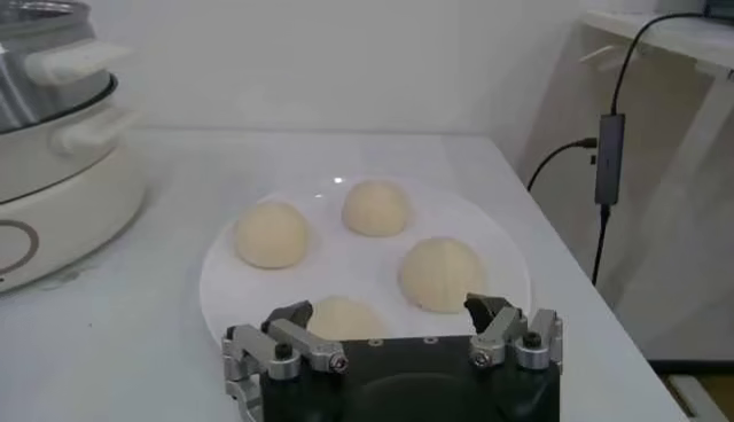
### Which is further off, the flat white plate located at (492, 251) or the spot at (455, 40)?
The spot at (455, 40) is farther.

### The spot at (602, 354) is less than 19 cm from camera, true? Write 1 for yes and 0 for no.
0

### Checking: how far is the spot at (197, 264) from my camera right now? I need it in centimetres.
Looks like 40.6 cm.

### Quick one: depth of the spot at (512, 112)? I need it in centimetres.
I'd say 70.1 cm.

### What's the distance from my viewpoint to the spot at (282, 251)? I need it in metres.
Its depth is about 0.390 m.

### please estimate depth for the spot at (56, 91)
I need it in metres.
The depth is 0.344 m.

